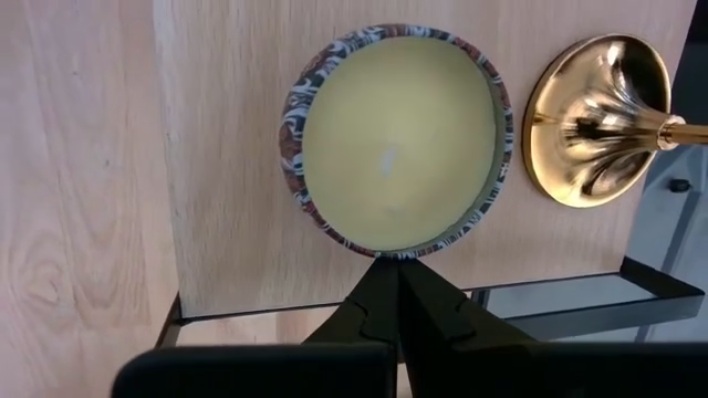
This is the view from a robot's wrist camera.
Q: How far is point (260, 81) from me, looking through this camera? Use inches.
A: ~4.2 inches
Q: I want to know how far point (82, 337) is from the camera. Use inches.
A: ~10.3 inches
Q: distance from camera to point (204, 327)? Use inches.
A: ~11.2 inches
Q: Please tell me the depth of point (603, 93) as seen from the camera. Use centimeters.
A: ~12.7 centimeters
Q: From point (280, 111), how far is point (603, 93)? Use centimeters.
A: ~11.4 centimeters
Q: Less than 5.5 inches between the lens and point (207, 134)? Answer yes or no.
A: yes
